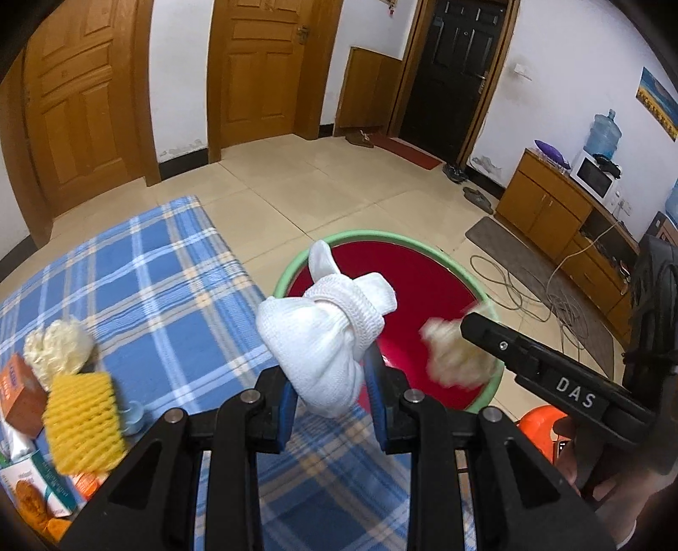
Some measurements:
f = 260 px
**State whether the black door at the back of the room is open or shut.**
The black door is shut.

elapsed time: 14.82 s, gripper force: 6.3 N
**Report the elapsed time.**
The elapsed time is 14.82 s.

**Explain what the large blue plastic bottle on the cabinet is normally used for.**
It is normally used to hold drinking water, often for a water dispenser.

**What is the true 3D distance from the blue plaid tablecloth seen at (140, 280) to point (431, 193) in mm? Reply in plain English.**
Estimated: 1764 mm.

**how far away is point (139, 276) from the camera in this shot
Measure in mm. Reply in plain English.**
It's roughly 200 mm from the lens.

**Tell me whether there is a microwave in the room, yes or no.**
Yes, there is a microwave on the wooden cabinet.

